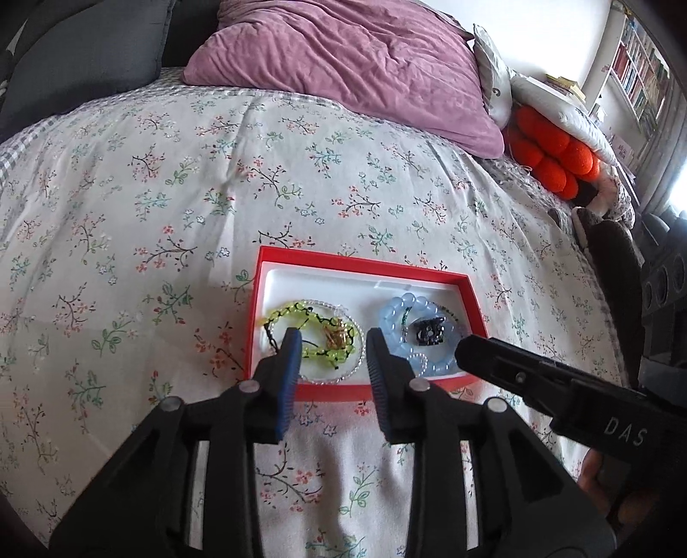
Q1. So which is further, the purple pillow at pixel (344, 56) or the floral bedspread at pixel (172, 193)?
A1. purple pillow

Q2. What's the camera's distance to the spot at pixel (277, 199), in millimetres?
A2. 270

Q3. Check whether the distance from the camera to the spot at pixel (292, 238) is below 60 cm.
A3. Yes

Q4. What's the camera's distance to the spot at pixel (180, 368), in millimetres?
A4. 152

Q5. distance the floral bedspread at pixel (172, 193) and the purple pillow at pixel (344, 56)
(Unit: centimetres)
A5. 45.8

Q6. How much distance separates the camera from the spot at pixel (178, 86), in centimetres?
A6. 39.1

